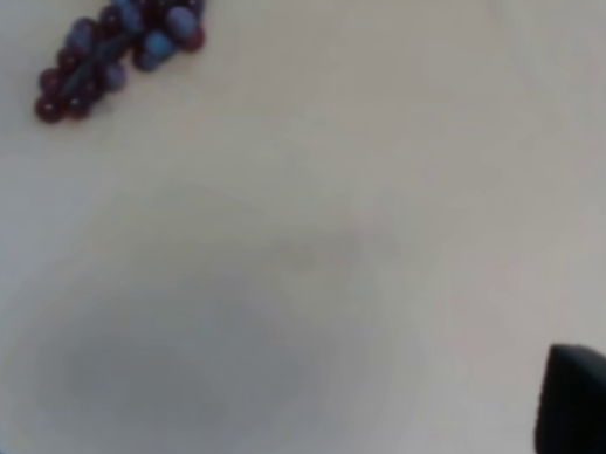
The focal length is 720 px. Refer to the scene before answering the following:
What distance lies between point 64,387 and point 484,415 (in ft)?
0.71

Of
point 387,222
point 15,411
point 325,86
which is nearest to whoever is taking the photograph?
point 15,411

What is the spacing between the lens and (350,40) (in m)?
0.49

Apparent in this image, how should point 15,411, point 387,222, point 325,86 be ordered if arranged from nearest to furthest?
point 15,411 < point 387,222 < point 325,86

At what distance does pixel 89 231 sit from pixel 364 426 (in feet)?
0.64

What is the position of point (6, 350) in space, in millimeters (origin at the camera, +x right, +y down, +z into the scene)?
(-159, 66, 383)

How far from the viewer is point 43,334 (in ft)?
1.27

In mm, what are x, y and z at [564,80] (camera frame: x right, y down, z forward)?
(165, -93, 465)

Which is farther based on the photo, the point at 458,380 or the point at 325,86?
the point at 325,86

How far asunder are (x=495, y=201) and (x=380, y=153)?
73 mm

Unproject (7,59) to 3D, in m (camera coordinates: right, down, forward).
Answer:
(-0.199, -0.113, 0.488)

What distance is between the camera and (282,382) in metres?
0.37

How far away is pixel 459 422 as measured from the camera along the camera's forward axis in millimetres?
359

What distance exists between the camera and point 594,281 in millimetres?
396

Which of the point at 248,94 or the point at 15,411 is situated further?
the point at 248,94

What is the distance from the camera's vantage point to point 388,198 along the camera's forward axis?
42.5cm

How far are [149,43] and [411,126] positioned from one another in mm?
176

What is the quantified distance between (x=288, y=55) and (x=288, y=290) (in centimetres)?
17.2

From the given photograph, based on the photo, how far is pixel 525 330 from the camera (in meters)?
0.38

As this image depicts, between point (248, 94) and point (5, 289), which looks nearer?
point (5, 289)

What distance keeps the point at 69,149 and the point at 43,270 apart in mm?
85

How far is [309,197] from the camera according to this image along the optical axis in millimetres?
427

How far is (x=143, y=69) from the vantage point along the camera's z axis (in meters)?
0.48
